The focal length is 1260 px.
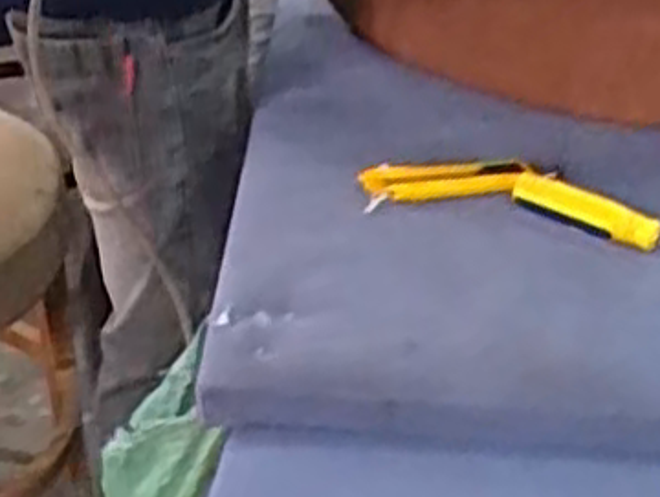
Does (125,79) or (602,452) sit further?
(125,79)

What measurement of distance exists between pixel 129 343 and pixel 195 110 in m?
0.308

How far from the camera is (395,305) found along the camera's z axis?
34.35 inches

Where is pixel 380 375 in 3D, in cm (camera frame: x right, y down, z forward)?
(3.3, 8.4, 83.6)

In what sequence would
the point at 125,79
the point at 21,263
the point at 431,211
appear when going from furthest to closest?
1. the point at 21,263
2. the point at 125,79
3. the point at 431,211

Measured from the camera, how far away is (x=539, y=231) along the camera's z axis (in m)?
0.936

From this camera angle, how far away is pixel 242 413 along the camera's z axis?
845mm

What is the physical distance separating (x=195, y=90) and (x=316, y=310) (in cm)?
27.4

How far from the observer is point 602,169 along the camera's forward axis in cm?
101.2

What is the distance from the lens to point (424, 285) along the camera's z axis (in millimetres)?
884

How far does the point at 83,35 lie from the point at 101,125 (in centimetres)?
9.7

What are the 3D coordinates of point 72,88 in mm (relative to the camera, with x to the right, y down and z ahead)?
(-226, -140, 1092)

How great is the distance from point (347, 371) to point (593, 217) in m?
0.230

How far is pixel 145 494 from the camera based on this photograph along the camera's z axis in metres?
1.089

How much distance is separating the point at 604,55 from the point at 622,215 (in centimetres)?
16.7

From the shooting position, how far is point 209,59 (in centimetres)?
107.2

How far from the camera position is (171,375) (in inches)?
46.16

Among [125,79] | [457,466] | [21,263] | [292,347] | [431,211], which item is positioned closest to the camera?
[457,466]

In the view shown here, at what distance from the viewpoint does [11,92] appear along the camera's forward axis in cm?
240.3

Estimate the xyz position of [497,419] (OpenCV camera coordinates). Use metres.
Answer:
(0.106, 0.109, 0.809)

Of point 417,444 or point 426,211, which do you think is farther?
point 426,211

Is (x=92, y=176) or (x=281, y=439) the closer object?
(x=281, y=439)

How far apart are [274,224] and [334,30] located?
30.8cm
